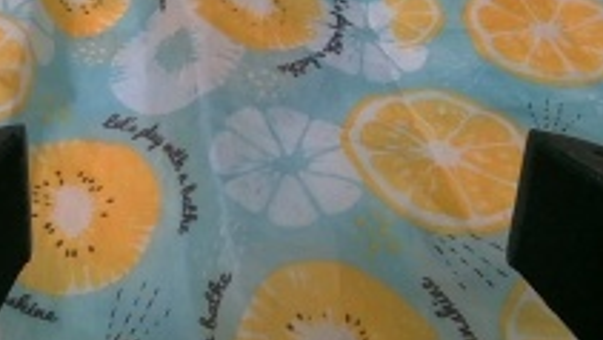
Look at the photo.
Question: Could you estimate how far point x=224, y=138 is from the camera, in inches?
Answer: Its depth is about 7.1 inches.

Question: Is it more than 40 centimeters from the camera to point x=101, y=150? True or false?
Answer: False.

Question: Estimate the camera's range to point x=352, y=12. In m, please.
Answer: Around 0.214 meters.

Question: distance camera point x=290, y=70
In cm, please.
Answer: Maybe 19.6 centimeters.

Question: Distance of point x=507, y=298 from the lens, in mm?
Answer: I'd estimate 158 millimeters.

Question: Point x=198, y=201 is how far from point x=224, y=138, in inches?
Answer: Around 0.9 inches, point to point.

